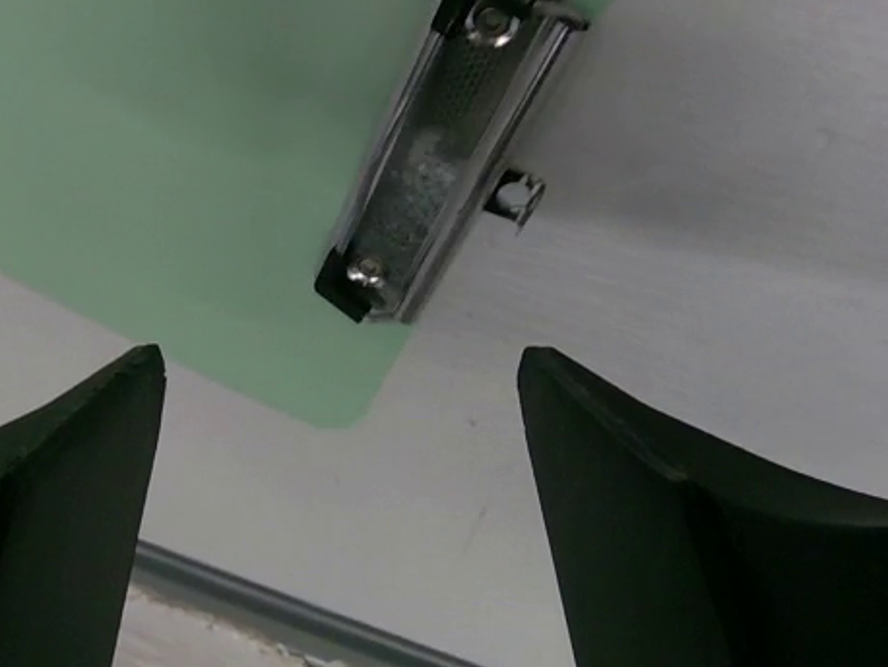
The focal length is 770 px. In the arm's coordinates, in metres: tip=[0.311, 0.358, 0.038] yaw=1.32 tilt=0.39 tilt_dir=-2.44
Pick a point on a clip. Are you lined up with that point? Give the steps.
Clip: pixel (446, 152)
Spot straight below the gripper: (404, 237)
Error right in the picture ≈ 0.009 m
Error up in the picture ≈ 0.025 m
Picture right, in the arm's axes = (cos(yaw), sin(yaw)) = (cos(1.32), sin(1.32)) = (0.248, 0.969)
Picture up, in the arm's axes = (-sin(yaw), cos(yaw)) = (-0.969, 0.248)
Move = error right · picture right + error up · picture up = 0.009 · (0.248, 0.969) + 0.025 · (-0.969, 0.248) = (-0.022, 0.015) m
New position = tip + move = (0.311, 0.358) + (-0.022, 0.015) = (0.289, 0.373) m
Distance to move = √((-0.022)² + 0.015²) = 0.027 m
Lined up (within 0.02 m)? 0.027 ≥ 0.02, so no
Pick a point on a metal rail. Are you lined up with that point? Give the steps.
Metal rail: pixel (301, 607)
Spot straight below the gripper: (404, 237)
Error right in the picture ≈ -0.039 m
Error up in the picture ≈ -0.204 m
Picture right, in the arm's axes = (cos(yaw), sin(yaw)) = (cos(1.32), sin(1.32)) = (0.248, 0.969)
Picture up, in the arm's axes = (-sin(yaw), cos(yaw)) = (-0.969, 0.248)
Move = error right · picture right + error up · picture up = -0.039 · (0.248, 0.969) + (-0.204) · (-0.969, 0.248) = (0.188, -0.088) m
New position = tip + move = (0.311, 0.358) + (0.188, -0.088) = (0.499, 0.270) m
Distance to move = √(0.188² + (-0.088)²) = 0.208 m
Lined up (within 0.02 m)? 0.208 ≥ 0.02, so no
